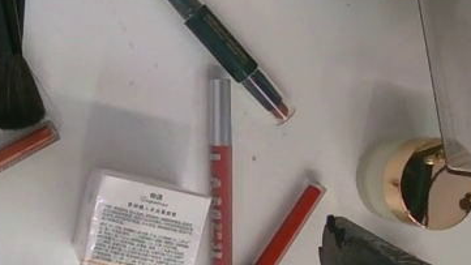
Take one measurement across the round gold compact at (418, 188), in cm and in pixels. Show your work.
Real span ≈ 5.2 cm
Opposite edges: (418, 139), (418, 226)
Span in pixels = 226 − 139 = 87 px
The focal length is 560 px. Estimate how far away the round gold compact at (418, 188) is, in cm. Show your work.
Distance from the camera = focal length × real span ÷ span in pixels = 560 × 5.2 ÷ 87 = 33.5 cm
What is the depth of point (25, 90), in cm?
30.5
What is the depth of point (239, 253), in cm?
35.2
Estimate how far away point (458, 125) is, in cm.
30.1
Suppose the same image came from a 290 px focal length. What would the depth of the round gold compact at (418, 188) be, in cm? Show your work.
Distance from the camera = focal length × real span ÷ span in pixels = 290 × 5.2 ÷ 87 = 17.3 cm
